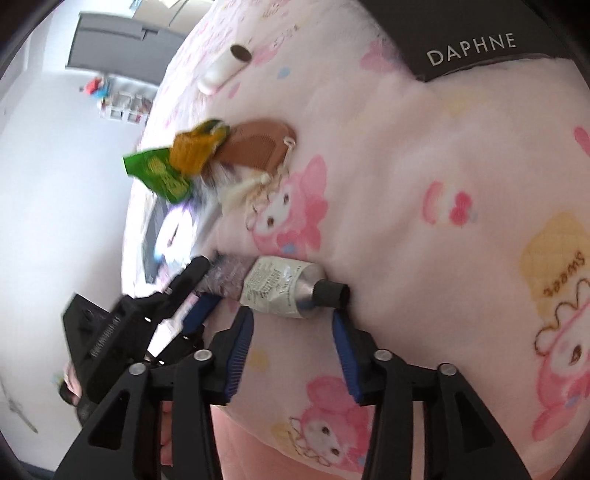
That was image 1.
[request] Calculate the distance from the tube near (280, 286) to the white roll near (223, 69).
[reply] 33.4cm
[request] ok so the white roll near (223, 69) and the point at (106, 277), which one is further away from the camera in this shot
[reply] The point at (106, 277)
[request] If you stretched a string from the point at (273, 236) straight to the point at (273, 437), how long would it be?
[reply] 15.5cm
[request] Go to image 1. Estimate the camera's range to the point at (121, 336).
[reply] 10.2cm
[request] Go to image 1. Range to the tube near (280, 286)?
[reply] 12.1cm
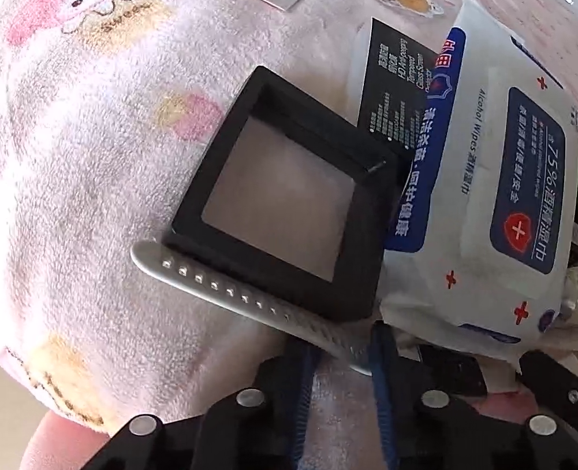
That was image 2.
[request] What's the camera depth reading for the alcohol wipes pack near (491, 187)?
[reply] 11.4cm
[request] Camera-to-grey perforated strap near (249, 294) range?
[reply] 9.7cm
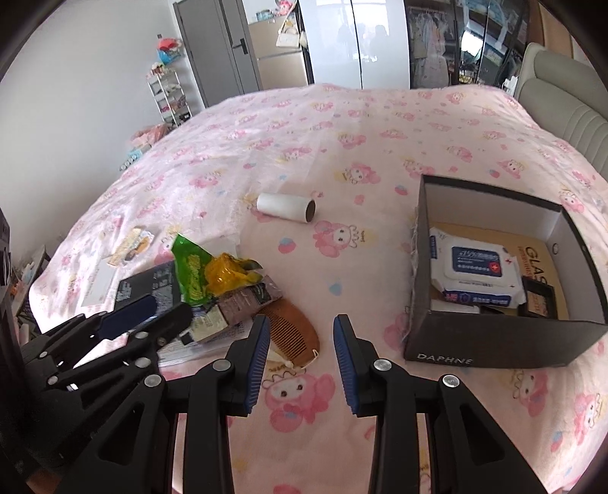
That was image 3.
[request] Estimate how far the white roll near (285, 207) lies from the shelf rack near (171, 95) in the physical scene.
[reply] 252.7cm
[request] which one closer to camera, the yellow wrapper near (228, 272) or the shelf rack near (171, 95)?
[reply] The yellow wrapper
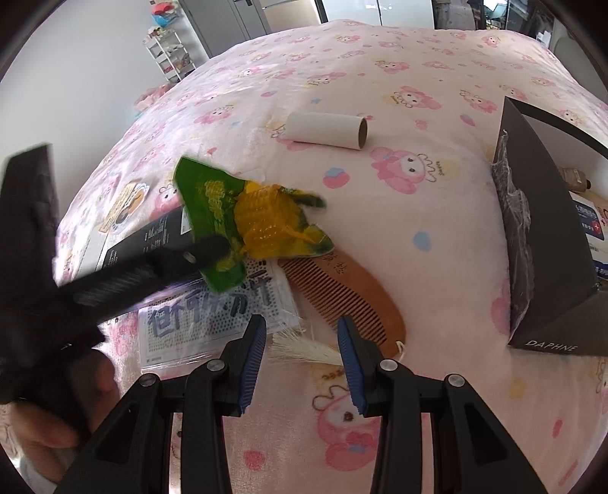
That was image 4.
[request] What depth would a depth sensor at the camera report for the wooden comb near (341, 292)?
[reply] 17.4cm
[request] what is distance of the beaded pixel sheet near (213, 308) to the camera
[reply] 19.2cm
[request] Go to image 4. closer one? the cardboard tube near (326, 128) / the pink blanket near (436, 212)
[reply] The pink blanket
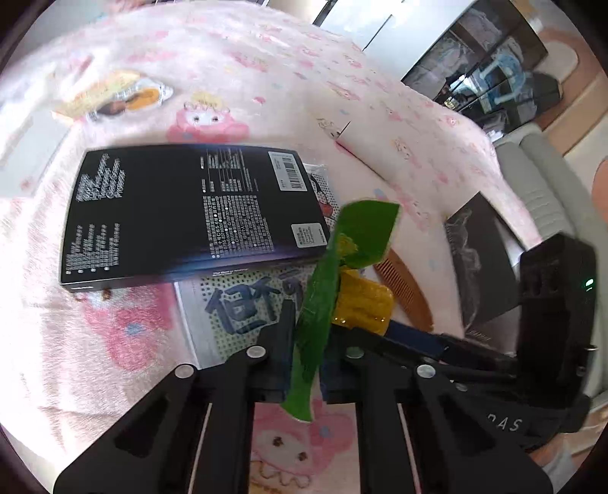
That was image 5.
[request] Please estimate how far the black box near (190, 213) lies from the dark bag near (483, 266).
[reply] 38.0cm
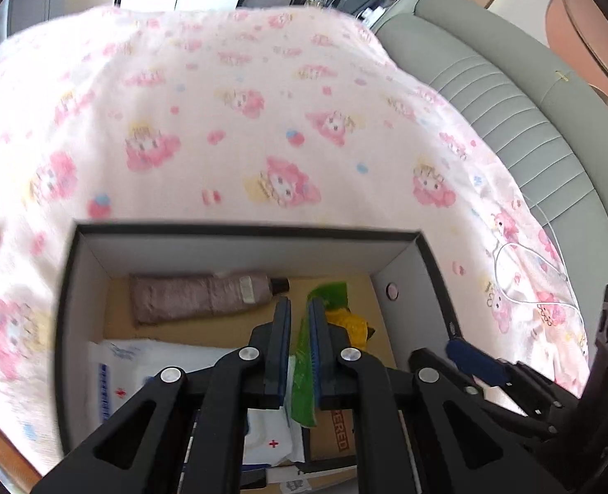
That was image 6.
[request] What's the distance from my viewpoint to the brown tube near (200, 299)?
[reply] 19.3cm
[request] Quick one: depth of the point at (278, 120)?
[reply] 37.8cm
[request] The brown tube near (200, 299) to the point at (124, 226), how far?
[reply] 8.6cm
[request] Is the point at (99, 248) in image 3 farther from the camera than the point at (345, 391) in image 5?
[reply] Yes
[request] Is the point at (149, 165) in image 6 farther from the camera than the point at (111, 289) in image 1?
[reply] No
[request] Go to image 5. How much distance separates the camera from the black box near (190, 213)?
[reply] 12.8cm
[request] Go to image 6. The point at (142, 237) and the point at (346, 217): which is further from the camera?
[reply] The point at (346, 217)
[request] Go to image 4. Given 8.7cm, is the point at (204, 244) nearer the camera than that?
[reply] No
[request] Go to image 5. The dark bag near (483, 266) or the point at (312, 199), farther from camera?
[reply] The dark bag near (483, 266)
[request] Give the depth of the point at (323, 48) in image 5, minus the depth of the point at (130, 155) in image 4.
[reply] 11.5cm
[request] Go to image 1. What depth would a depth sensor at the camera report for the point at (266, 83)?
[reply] 18.8cm
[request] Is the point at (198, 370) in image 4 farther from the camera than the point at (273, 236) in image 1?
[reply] No
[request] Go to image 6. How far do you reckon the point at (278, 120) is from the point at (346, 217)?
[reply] 20.3cm
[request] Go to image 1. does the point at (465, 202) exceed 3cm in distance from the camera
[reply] Yes
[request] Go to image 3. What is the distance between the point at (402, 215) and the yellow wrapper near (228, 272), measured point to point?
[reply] 29.8cm
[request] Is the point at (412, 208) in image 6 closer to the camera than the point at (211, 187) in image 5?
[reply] No
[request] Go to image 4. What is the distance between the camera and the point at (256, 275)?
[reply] 19.8cm
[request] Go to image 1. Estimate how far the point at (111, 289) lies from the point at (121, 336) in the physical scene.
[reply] 230.5cm
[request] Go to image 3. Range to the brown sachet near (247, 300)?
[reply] 28.4cm
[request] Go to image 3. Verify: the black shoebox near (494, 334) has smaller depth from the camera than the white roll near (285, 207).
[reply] Yes
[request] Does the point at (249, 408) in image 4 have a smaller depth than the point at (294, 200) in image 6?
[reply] Yes
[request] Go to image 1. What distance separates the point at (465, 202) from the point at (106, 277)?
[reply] 244.9cm
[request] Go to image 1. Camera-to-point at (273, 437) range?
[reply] 13.2cm
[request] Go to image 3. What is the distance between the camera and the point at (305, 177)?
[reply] 47.8cm
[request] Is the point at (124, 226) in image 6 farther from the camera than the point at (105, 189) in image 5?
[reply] Yes
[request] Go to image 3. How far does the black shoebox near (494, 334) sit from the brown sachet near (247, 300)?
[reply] 28.0cm
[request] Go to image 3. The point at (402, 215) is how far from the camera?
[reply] 37.8cm
